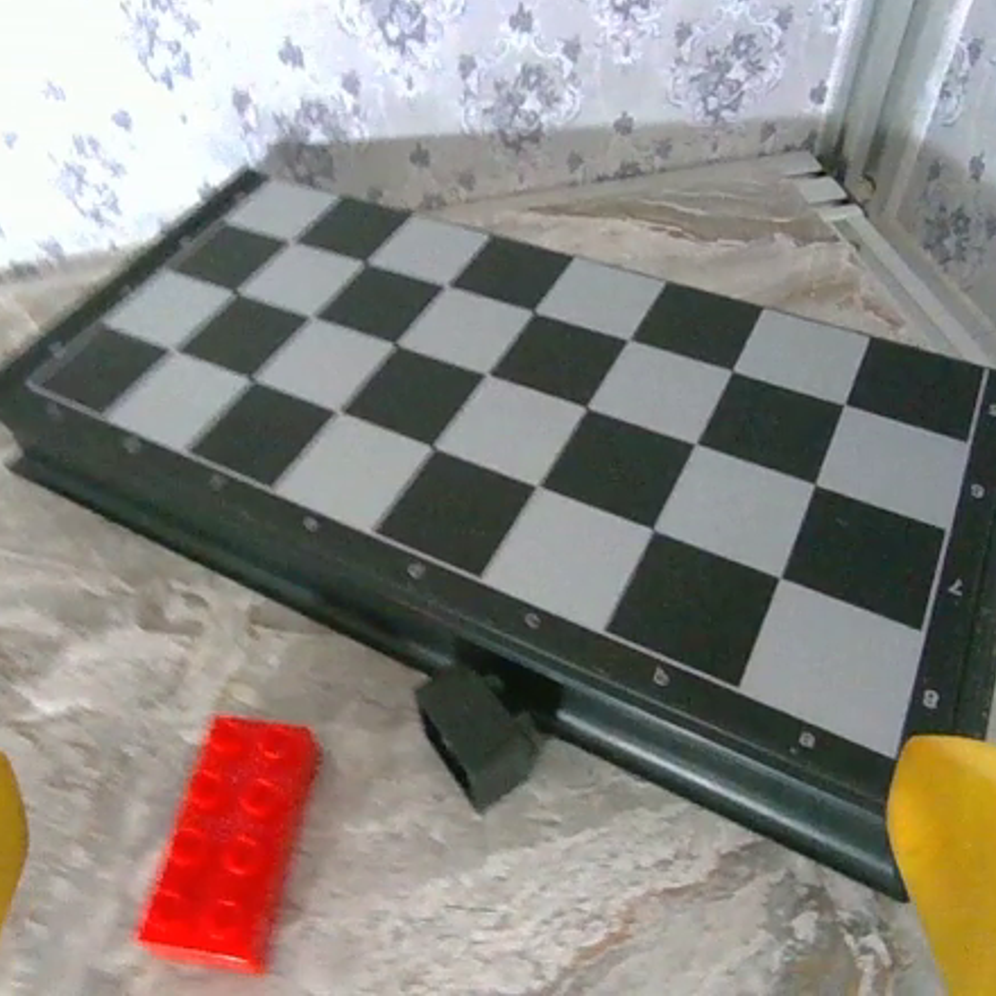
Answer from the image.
Input: If I exchange the positions of the studded red brick near (232, 838) and the little black block near (476, 732), which way does the studded red brick near (232, 838) travel in this photo, right or left?
(a) left
(b) right
Output: b
Input: Does a tool sliding straight from the little black block near (476, 732) to the studded red brick near (232, 838) move toward the image's right edge?
(a) no
(b) yes
Output: a
